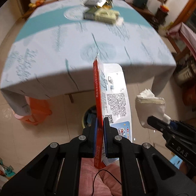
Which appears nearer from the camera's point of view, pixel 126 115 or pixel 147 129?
pixel 126 115

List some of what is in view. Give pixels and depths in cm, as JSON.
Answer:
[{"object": "table", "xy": [88, 49], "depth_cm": 23.1}]

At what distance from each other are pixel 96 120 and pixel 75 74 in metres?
0.155

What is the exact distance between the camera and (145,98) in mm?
166

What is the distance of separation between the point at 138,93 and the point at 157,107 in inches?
33.85

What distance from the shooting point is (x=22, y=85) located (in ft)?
0.684

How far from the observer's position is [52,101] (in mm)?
865

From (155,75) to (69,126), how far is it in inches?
31.35

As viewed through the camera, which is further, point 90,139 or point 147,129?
point 147,129

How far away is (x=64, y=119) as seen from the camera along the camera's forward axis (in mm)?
832

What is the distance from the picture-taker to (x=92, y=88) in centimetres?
33.7

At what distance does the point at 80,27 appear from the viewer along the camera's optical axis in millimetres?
256

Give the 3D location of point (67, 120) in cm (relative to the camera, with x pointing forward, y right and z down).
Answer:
(83.3, -29.5, 21.4)

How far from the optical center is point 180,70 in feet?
3.192

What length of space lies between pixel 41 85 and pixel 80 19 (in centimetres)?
30.0

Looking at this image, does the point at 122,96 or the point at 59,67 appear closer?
the point at 122,96

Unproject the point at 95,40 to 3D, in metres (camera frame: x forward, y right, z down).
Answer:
(0.242, -0.010, -0.172)

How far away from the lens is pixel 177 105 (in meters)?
0.969
